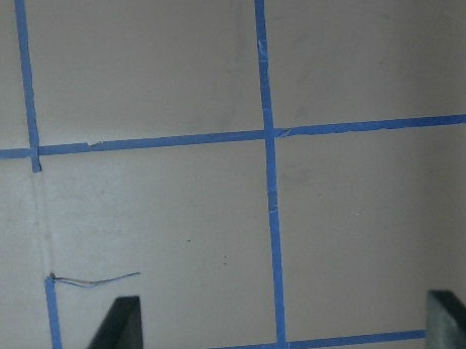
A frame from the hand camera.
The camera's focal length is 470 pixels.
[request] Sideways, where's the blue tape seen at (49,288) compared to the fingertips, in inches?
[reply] left 9.0 in
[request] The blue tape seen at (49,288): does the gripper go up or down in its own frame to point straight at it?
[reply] down
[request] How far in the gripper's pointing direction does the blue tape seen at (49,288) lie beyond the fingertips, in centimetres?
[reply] about 33.5 cm
